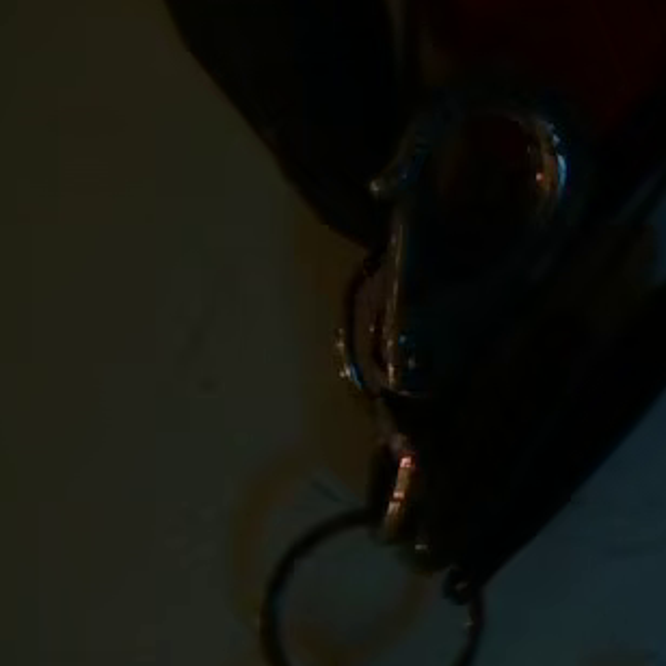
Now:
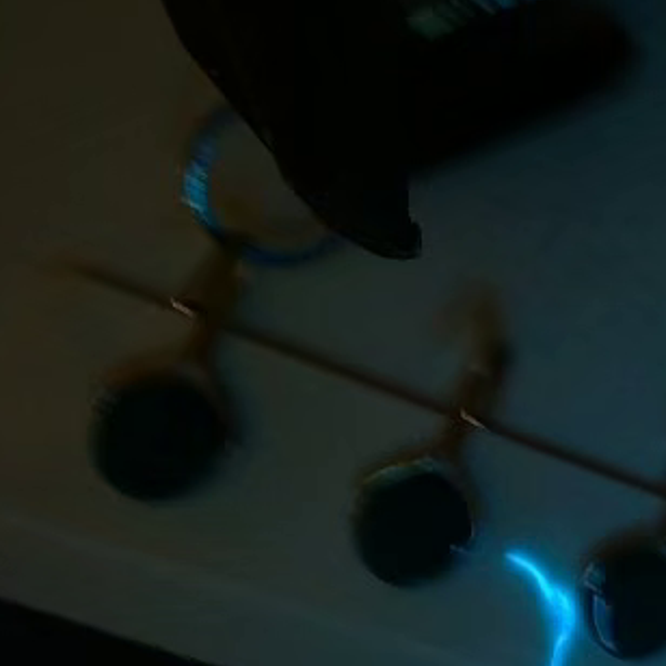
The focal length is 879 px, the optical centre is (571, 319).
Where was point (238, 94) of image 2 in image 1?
on the gripper
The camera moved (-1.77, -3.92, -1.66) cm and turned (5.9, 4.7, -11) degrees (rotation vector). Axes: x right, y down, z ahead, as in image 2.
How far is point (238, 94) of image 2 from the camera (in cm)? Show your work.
In image 1: it moves with the camera, so can't triangulate
Estimated depth ≈ 7.9 cm
